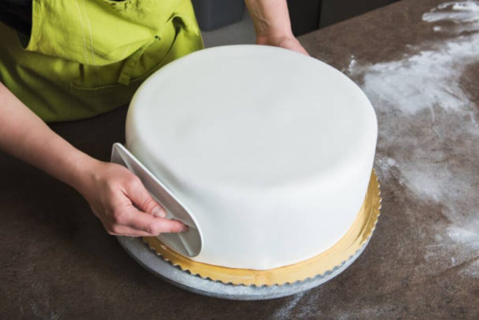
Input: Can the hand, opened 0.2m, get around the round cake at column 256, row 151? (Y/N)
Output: N
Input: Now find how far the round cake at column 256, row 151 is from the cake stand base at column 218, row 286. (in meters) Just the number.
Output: 0.16
